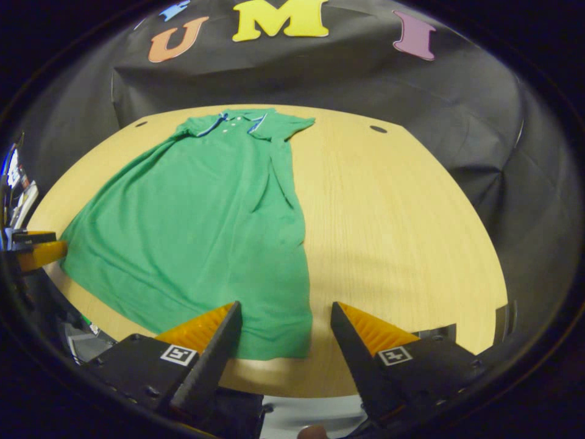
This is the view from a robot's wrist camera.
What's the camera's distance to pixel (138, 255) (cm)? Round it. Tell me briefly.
Around 16 cm.
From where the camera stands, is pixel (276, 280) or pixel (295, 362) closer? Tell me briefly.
Pixel (295, 362), I think.
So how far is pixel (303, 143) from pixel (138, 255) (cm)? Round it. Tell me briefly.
About 34 cm, straight-line.
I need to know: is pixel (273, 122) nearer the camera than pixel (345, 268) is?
nope
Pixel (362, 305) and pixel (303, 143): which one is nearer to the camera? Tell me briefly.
The closer one is pixel (362, 305).
